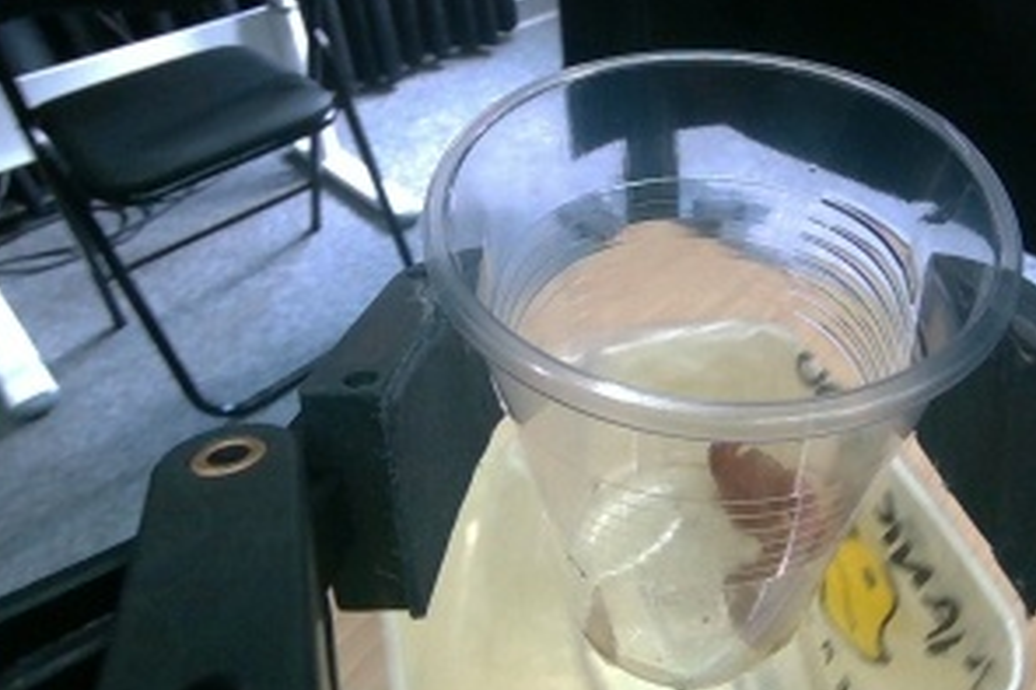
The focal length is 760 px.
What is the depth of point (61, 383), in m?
1.327
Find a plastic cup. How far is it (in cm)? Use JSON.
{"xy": [722, 236], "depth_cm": 13.3}
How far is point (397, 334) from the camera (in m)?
0.081
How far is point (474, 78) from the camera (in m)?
2.253
